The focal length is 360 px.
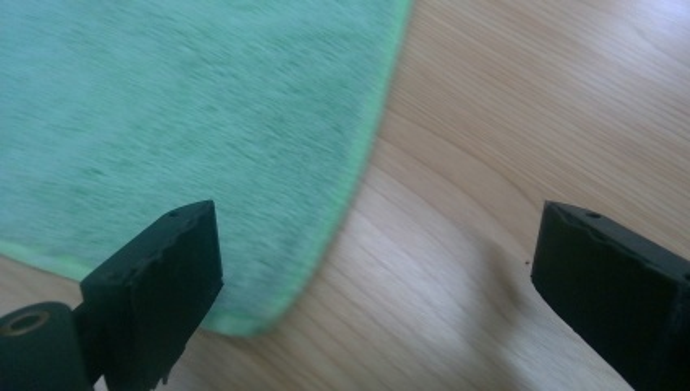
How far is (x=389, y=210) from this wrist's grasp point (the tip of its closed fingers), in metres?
0.008

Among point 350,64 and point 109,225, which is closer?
point 109,225

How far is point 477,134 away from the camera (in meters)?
0.129

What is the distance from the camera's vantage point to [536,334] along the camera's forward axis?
10.2 cm

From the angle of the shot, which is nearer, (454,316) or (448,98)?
(454,316)

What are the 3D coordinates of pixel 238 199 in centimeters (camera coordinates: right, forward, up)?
(-3.5, 11.8, -0.1)

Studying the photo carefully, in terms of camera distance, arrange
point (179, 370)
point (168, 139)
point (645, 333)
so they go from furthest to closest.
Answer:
1. point (168, 139)
2. point (179, 370)
3. point (645, 333)

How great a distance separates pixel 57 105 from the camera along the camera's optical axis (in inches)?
5.25

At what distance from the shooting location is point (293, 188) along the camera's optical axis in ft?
0.393

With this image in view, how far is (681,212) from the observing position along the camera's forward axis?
0.384 ft

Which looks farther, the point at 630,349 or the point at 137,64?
the point at 137,64

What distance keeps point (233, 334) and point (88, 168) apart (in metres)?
0.079

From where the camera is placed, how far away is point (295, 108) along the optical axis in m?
0.133

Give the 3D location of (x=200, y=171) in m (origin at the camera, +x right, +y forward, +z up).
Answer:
(-0.050, 0.122, 0.008)

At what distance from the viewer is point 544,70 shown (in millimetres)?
141

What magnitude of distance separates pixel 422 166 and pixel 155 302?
3.57 inches

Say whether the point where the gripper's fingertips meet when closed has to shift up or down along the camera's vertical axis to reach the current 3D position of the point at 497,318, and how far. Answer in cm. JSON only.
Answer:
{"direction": "down", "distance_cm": 3.0}

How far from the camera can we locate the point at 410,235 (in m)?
0.114

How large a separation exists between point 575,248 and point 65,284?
5.46 inches

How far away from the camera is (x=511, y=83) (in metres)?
0.138

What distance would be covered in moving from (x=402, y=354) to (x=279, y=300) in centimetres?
3.9

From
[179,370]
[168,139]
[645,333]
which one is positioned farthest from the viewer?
[168,139]

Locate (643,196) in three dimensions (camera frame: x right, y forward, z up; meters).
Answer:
(0.102, 0.119, 0.000)

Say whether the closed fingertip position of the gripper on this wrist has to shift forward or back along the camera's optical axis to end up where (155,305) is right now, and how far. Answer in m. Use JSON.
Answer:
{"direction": "back", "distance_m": 0.050}

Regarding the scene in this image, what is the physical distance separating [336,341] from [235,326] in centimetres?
3.0

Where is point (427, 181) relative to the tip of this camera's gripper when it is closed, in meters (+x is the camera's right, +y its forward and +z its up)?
(0.019, 0.009, 0.011)

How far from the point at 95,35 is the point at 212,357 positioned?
141 mm
